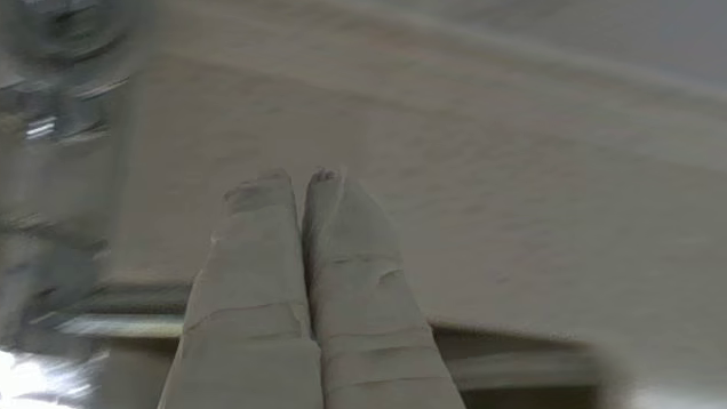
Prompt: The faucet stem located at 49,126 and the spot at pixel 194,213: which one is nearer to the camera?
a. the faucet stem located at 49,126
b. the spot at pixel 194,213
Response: a

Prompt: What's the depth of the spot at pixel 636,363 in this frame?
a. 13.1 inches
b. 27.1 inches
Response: a

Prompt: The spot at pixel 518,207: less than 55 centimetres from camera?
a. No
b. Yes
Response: b

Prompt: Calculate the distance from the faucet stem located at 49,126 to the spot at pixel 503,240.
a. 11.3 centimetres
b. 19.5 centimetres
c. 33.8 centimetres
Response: b

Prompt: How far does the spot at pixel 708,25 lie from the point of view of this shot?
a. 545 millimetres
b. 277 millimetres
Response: b

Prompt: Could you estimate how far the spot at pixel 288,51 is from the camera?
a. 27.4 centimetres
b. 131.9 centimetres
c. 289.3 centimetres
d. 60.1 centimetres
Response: a

